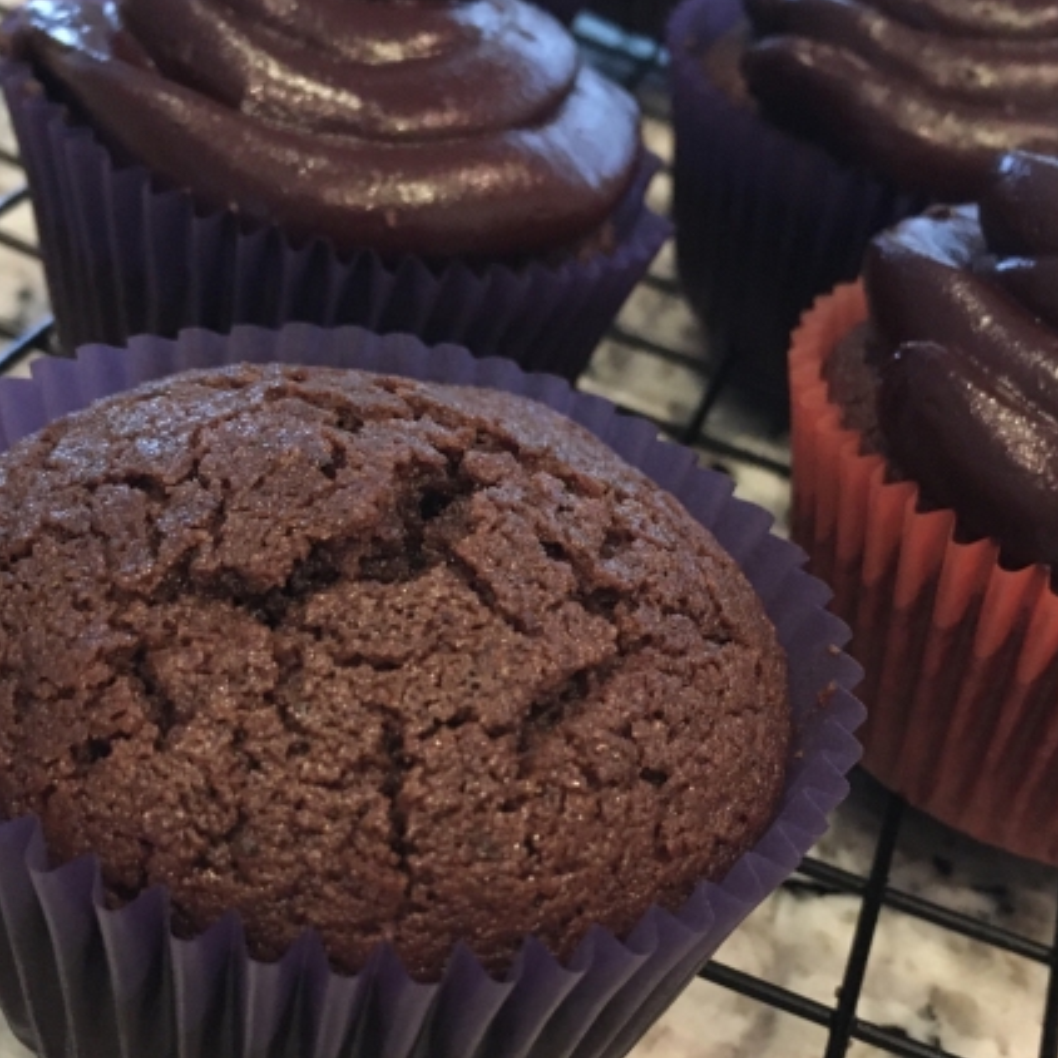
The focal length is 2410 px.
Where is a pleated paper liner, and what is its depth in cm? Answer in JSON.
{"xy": [299, 1011], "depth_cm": 16.2}
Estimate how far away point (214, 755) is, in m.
0.165
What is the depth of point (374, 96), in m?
0.220
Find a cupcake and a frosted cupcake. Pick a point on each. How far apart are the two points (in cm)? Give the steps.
Cupcake: pixel (339, 733), depth ≈ 16.6 cm
Frosted cupcake: pixel (324, 129), depth ≈ 21.9 cm
Gap in the image plane ≈ 5.1 cm
Depth gap = 21.9 − 16.6 = 5.3 cm
Distance = √(gap in the image plane² + depth gap²) = √(5.1² + 5.3²) = 7.4 cm
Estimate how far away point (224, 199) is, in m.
0.218
